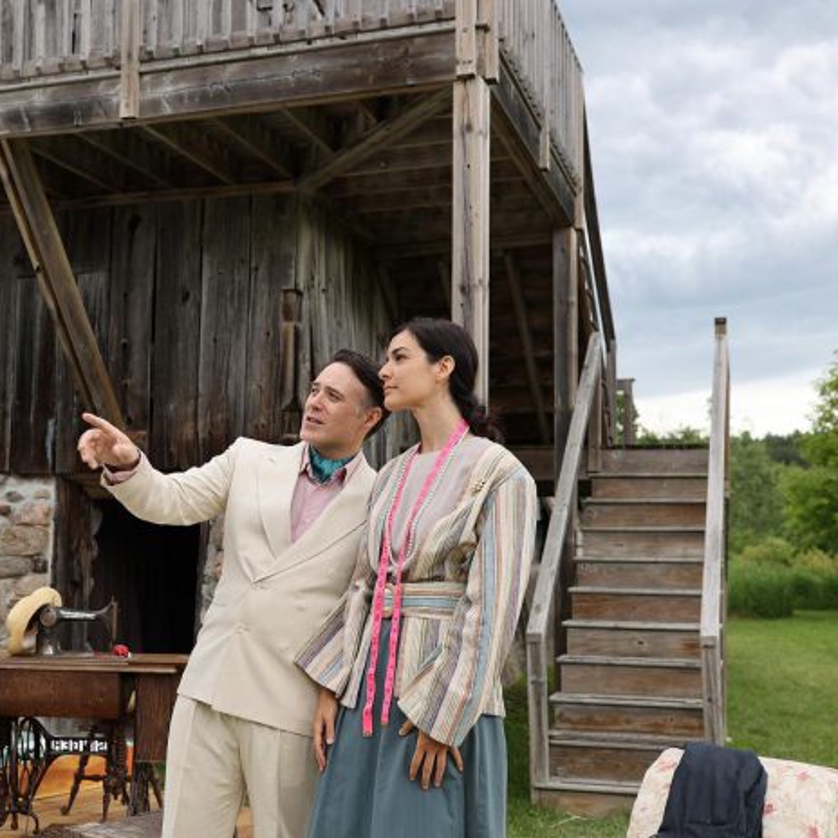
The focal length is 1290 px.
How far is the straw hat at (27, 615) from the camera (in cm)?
508.6
